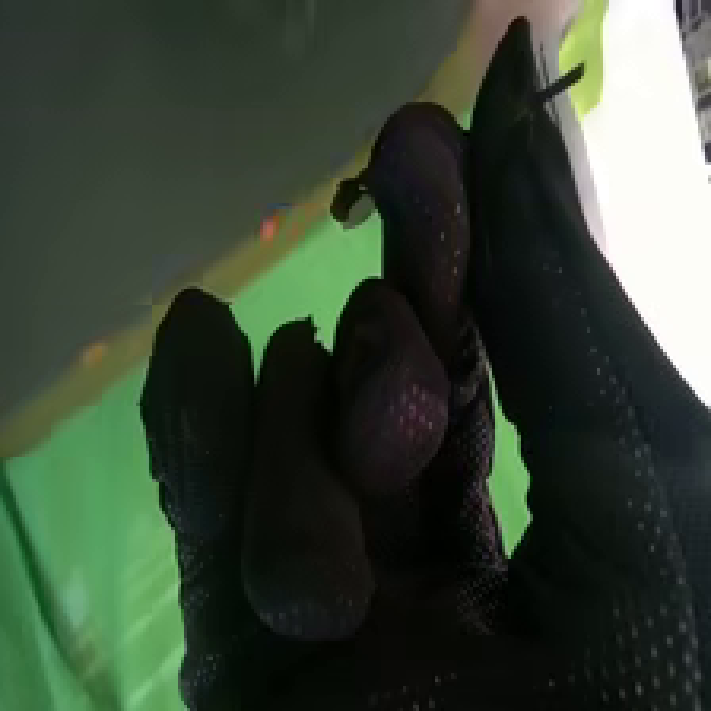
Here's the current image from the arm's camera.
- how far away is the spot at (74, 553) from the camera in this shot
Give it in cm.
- about 109.5cm
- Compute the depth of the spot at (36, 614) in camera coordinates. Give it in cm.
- about 107.1cm
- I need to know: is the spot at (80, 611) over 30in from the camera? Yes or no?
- yes
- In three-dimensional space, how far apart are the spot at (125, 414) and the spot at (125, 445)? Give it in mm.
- about 56mm
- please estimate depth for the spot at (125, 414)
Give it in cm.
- about 112.0cm
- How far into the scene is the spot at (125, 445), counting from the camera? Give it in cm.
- about 112.2cm
